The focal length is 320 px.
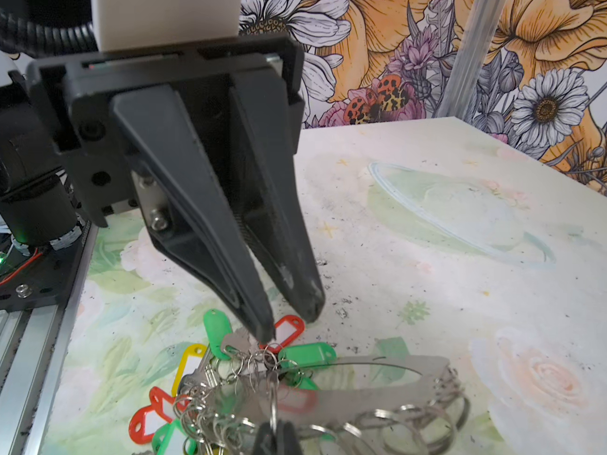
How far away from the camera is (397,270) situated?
0.351 m

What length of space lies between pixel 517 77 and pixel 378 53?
0.266 m

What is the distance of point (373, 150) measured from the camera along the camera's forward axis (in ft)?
1.952

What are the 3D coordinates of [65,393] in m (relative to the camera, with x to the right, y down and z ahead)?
(-0.181, 0.117, 0.214)

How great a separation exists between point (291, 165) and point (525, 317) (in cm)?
31.3

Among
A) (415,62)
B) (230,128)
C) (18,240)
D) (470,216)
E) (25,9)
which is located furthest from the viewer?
(415,62)

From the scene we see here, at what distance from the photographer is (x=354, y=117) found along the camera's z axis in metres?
0.745

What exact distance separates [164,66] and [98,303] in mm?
256

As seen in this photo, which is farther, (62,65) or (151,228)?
(151,228)

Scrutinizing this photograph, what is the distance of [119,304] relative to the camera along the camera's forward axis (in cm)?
28.2

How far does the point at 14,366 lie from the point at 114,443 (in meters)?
0.119

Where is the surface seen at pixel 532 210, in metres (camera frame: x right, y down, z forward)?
(0.311, -0.019, 0.470)

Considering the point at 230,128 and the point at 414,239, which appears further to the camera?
the point at 414,239

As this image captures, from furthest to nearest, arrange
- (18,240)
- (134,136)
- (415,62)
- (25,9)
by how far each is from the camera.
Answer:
(415,62), (18,240), (25,9), (134,136)

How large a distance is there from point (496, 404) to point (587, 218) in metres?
0.350

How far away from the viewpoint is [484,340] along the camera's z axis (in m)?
0.288

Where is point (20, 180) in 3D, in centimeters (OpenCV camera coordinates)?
(-24.3, -3.8, 25.5)

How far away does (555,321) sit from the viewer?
0.314 m

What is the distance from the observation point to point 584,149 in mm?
581

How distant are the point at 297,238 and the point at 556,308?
34.3 centimetres

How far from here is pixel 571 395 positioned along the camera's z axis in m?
0.255

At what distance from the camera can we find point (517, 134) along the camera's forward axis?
0.684 metres
